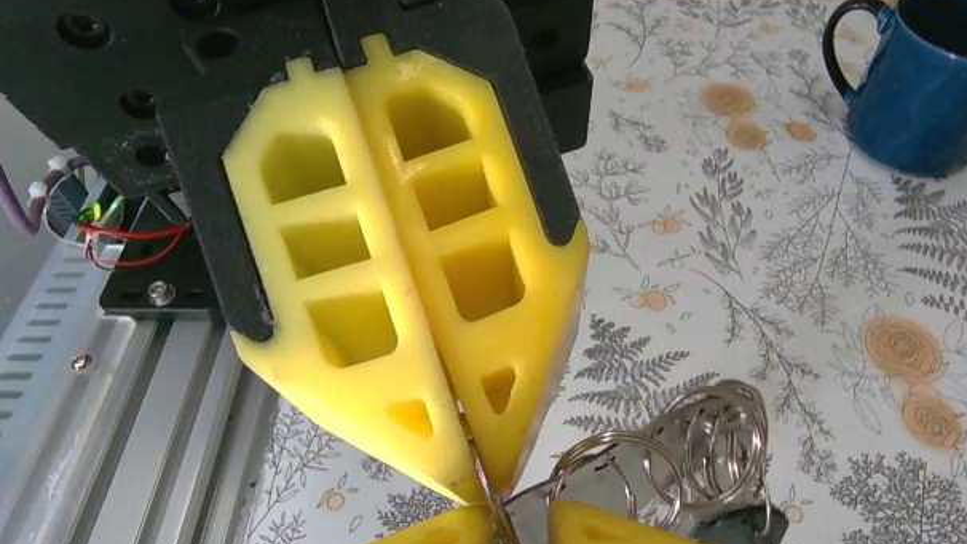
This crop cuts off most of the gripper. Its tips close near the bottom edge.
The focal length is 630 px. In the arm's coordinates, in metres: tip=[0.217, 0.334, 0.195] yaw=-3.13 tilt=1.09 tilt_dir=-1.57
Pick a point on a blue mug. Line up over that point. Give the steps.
Blue mug: at (942, 82)
Where the gripper would land: (523, 533)
Offset right in the image ≈ 0.244 m
Offset up in the image ≈ 0.274 m
Image right, in the arm's axes = (cos(yaw), sin(yaw)) = (cos(-3.13), sin(-3.13)) = (-1.000, -0.012)
Image up, in the arm's axes = (-sin(yaw), cos(yaw)) = (0.012, -1.000)
Move = offset right × image right + offset up × image up = 0.244 × (-1.000, -0.012) + 0.274 × (0.012, -1.000) = (-0.241, -0.277) m
Goal = tip + move = (0.217, 0.334) + (-0.241, -0.277) = (-0.024, 0.057) m
Length of the move = √((-0.241)² + (-0.277)²) = 0.367 m
Lined up already (within 0.02 m)? 0.367 ≥ 0.02, so no
